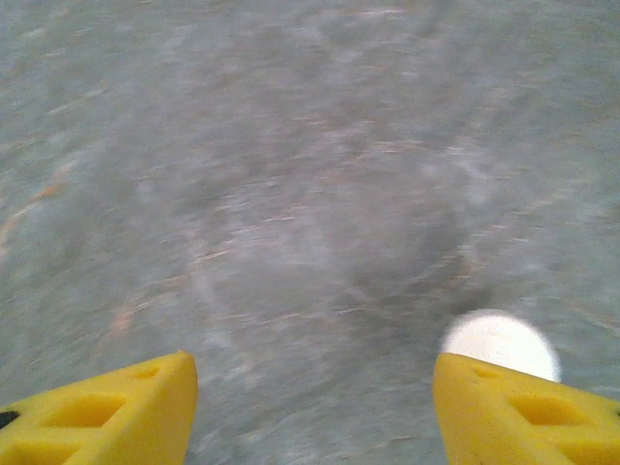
Seen from the camera, which is farther off, the blurry white round disc at pixel (499, 341) or the spot at pixel (205, 317)?
the spot at pixel (205, 317)
From this vantage point, how far off is the spot at pixel (588, 56)? (in cm)
15.5 centimeters
Relative to the camera, is the spot at pixel (473, 362) farther off than the spot at pixel (465, 196)? Yes or no?
no
Which is the more faraway one, the spot at pixel (295, 153) or the spot at pixel (29, 40)?
the spot at pixel (29, 40)
Estimate depth: the spot at pixel (289, 105). (in cm)
19.4 centimeters
